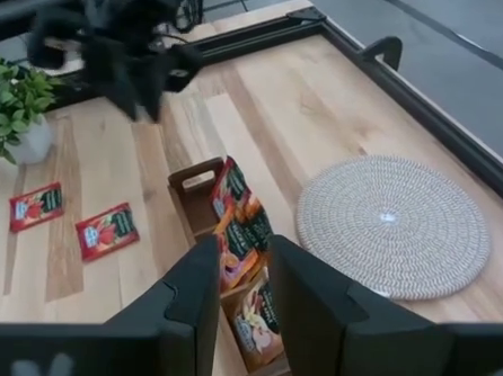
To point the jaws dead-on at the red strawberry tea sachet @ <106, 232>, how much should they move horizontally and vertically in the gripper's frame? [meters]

Shift 0.142 metres left and 0.166 metres down.

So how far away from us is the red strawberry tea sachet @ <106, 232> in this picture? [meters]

Roughly 0.469 metres from the viewpoint.

